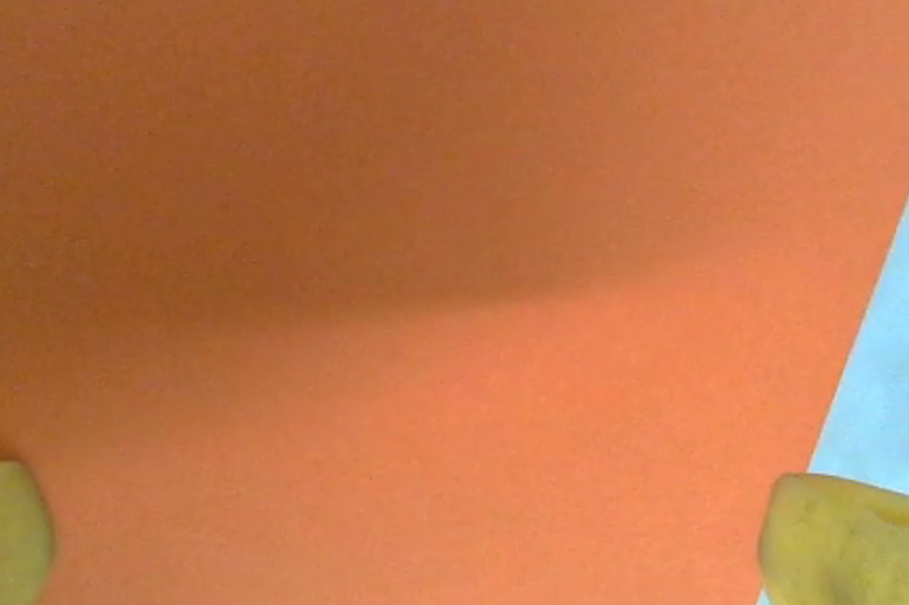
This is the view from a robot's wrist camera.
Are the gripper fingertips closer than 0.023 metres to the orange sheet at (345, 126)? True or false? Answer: False
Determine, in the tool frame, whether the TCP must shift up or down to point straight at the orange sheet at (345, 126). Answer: Up
